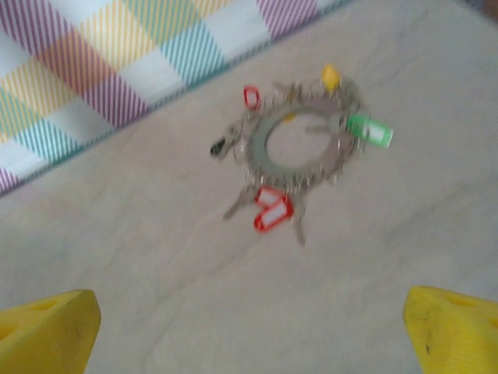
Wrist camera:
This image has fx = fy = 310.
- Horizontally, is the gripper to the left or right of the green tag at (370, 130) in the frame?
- Left
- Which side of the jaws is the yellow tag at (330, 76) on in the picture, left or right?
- Right
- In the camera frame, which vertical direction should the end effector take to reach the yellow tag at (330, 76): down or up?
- Up
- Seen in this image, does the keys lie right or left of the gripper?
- Left
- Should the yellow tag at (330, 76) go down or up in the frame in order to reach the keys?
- Down
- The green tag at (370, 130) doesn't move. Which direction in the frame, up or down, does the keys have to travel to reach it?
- Up
